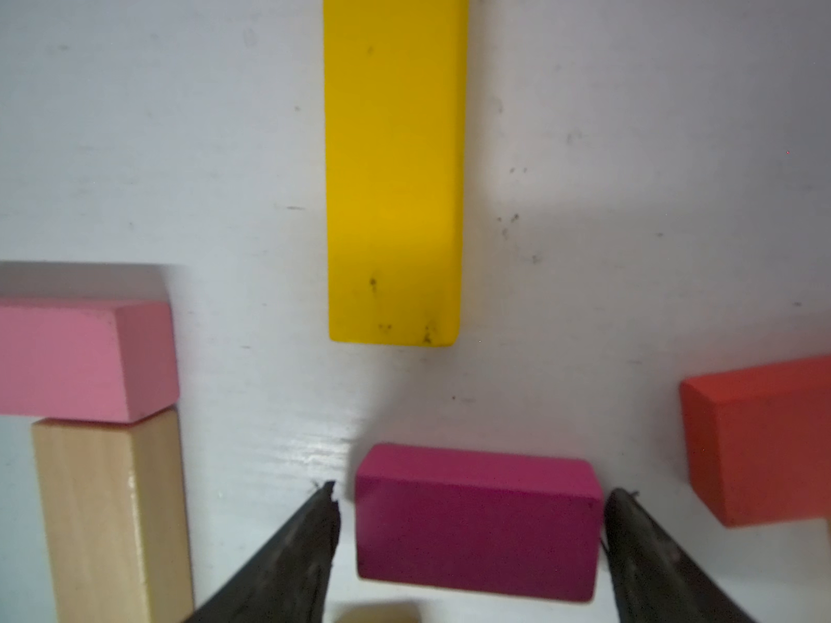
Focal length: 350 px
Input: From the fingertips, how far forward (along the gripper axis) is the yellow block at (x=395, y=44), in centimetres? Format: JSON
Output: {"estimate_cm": 2.7}
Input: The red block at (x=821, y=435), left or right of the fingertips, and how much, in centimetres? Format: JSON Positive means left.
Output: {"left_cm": -7.3}
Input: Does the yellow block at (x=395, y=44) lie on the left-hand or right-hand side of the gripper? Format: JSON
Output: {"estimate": "left"}
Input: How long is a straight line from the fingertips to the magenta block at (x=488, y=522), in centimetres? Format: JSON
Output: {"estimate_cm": 1.1}
